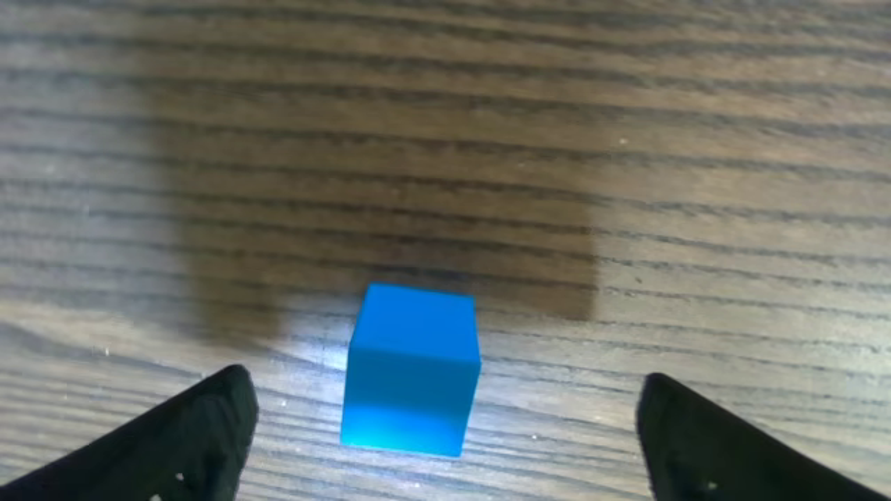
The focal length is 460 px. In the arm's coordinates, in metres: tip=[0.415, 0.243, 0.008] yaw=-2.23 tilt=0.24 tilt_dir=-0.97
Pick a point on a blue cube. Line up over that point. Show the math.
Blue cube: at (411, 368)
Going straight down, the gripper lands at: (448, 390)
Error right in the picture ≈ -0.007 m
Error up in the picture ≈ 0.009 m
Picture right, in the arm's axes = (cos(yaw), sin(yaw)) = (cos(-2.23), sin(-2.23)) = (-0.612, -0.790)
Picture up, in the arm's axes = (-sin(yaw), cos(yaw)) = (0.790, -0.612)
Move = error right × picture right + error up × picture up = -0.007 × (-0.612, -0.790) + 0.009 × (0.790, -0.612) = (0.011, 0.000) m
New position = tip + move = (0.415, 0.243) + (0.011, 0.000) = (0.426, 0.243) m
Length of the move = √(0.011² + 0.000²) = 0.011 m
Lined up already (within 0.02 m)? 0.011 < 0.02, so yes
